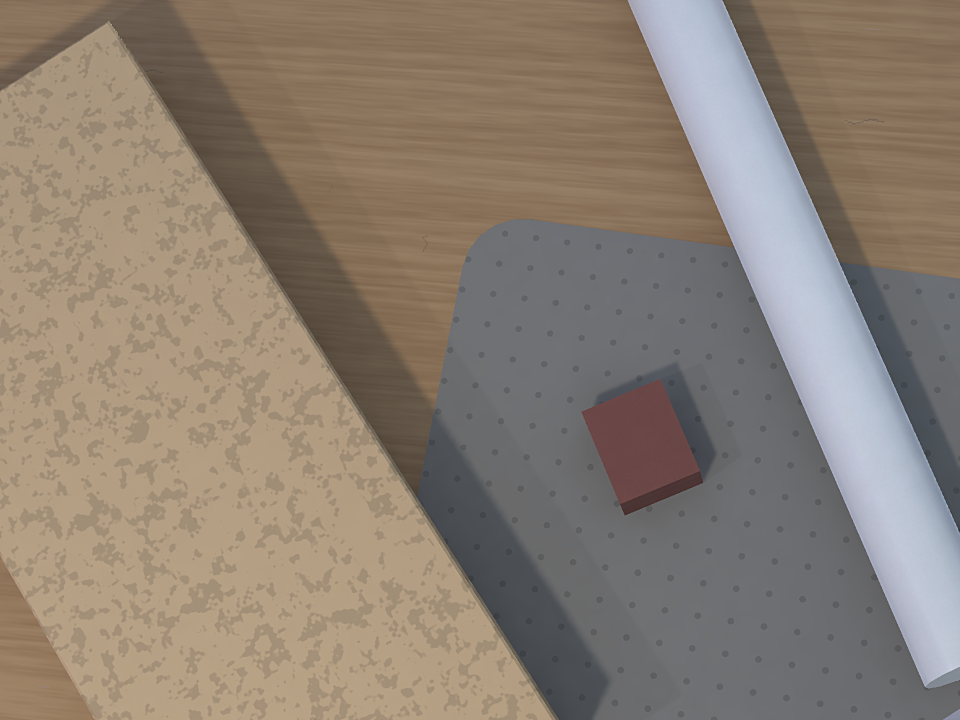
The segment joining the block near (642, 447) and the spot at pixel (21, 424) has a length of 17.1 centimeters.
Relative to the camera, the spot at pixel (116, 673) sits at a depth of 72.2 centimeters.
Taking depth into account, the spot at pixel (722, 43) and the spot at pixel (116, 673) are 24.3 centimeters apart.
